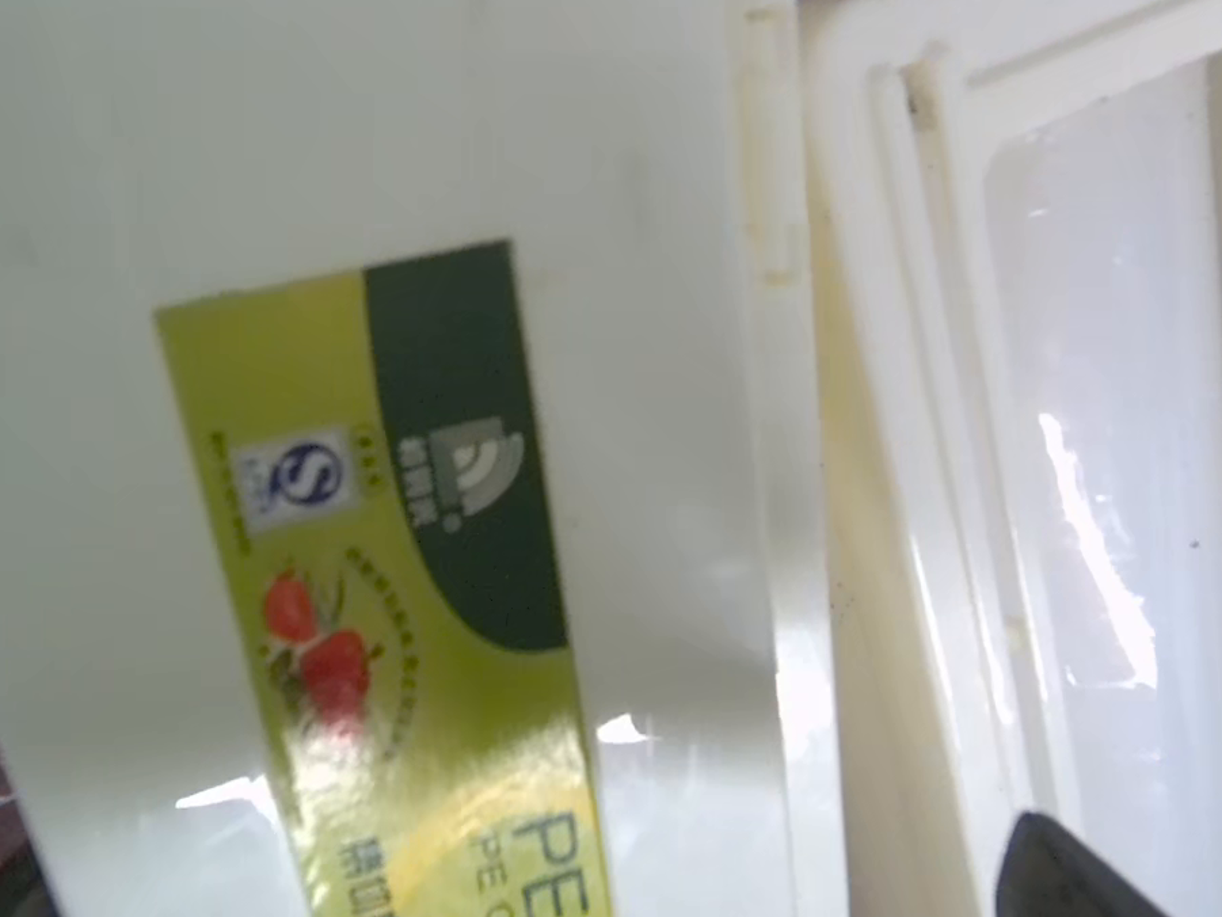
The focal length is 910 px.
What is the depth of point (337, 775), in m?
0.083
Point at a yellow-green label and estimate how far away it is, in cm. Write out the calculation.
Position in the image: (353, 385)
Edge pixels: (275, 750), (576, 698)
Size in the image = √((576 - 275)² + (750 - 698)²) = 305 px
Actual size ≈ 2.7 cm
Depth = focal length × actual size / size in the image = 910 × 2.7 / 305 = 8.1 cm
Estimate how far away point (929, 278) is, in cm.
10.4
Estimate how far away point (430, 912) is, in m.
0.087
